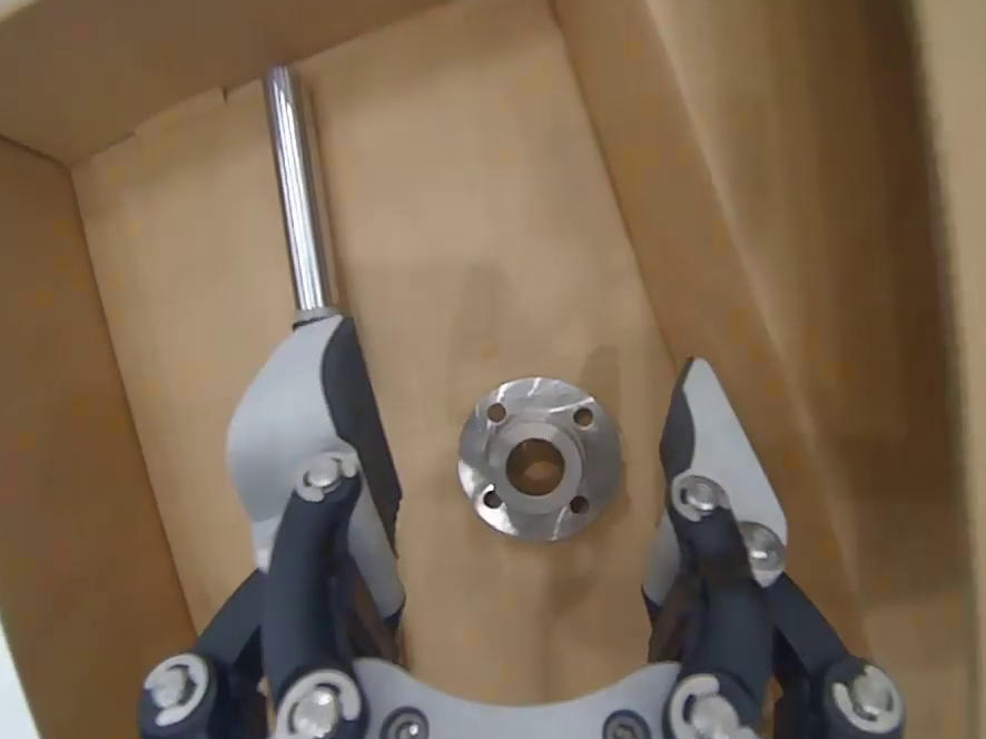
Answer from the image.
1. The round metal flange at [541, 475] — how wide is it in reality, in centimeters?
5.4 centimeters.
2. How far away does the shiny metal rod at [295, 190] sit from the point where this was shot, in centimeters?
18.0 centimeters.
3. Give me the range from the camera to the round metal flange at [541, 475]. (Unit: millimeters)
184 millimeters.
